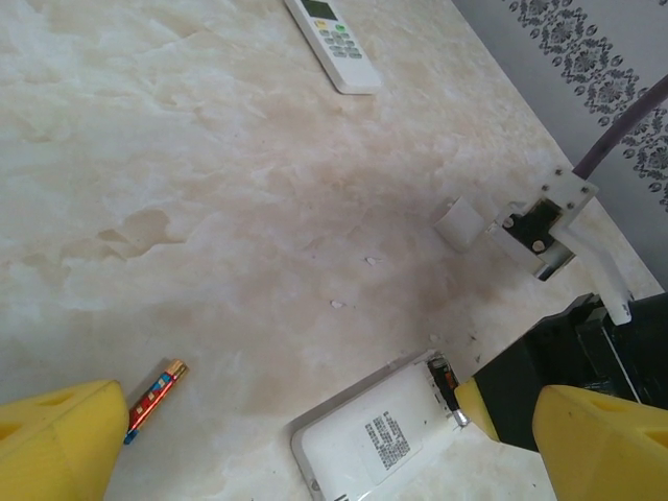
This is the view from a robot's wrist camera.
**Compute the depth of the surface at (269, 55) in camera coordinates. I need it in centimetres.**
The camera is 36.6 cm from the surface at (269, 55).

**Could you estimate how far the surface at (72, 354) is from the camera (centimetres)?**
The camera is 19.1 cm from the surface at (72, 354).

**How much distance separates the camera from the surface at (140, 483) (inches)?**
Looks like 7.1 in.

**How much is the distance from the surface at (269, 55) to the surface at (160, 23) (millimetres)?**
Somewhere around 93 mm.

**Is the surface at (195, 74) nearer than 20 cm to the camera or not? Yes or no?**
No.

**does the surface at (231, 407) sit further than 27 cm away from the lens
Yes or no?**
No.

